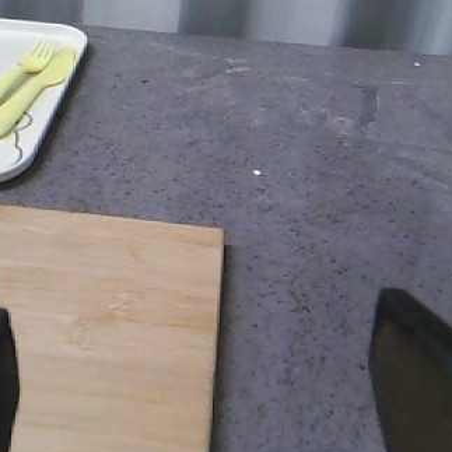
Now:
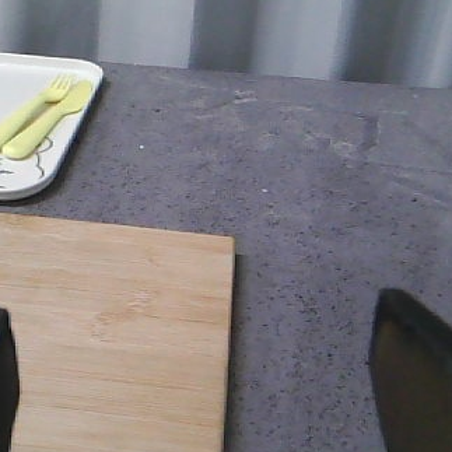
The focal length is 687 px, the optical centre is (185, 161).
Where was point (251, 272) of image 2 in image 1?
[241, 265]
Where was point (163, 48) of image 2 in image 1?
[151, 11]
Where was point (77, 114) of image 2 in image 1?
[59, 86]
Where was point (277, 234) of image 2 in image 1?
[269, 221]
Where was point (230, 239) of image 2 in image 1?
[219, 232]
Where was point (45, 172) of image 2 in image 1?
[24, 153]
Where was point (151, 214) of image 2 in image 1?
[136, 200]
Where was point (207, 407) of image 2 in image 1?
[192, 425]
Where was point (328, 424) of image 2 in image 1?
[319, 438]
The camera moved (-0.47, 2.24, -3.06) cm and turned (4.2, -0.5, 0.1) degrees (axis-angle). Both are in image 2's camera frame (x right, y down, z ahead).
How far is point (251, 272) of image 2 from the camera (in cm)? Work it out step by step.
Match in image 1: (241, 265)
Lens distortion: small
Corrected for the turn = (241, 265) rotated by (-4.2, 0.5, -0.1) degrees = (248, 317)
Disparity in y = 317 - 272 = 45 px
Pixels from centre = 317 - 161 = 156 px
Depth = (focal length · move down - pixels from centre · move ahead) / disparity = (687 · 2.24 - 156 · (-3.06)) / 45 = (1538.88 - (-477.36)) / 45 = 2016.24 / 45 = 44.8 cm
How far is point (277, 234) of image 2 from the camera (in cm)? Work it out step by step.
Match in image 1: (269, 221)
Lens distortion: small
Corrected for the turn = (269, 221) rotated by (-4.2, 0.5, -0.1) degrees = (276, 272)
Disparity in y = 272 - 234 = 38 px
Pixels from centre = 272 - 161 = 111 px
Depth = (focal length · move down - pixels from centre · move ahead) / disparity = (687 · 2.24 - 111 · (-3.06)) / 38 = (1538.88 - (-339.66)) / 38 = 1878.54 / 38 = 49.4 cm
